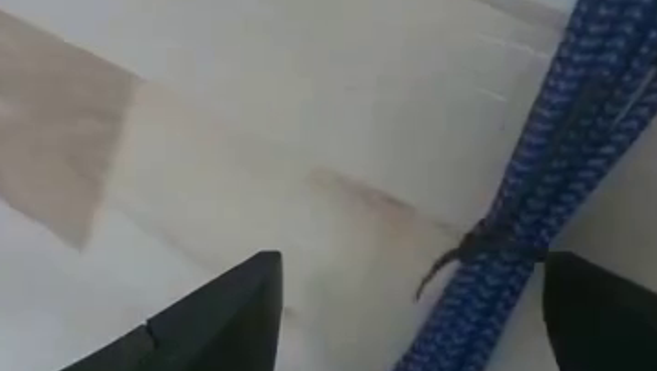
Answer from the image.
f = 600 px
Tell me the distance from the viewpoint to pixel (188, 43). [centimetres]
Roughly 11.5 cm
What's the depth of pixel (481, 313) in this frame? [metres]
Roughly 0.095 m
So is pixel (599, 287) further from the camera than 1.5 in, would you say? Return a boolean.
True
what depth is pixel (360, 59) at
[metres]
Roughly 0.103 m
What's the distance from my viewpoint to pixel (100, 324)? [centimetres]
Roughly 13.3 cm
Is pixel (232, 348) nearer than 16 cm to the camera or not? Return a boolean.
True
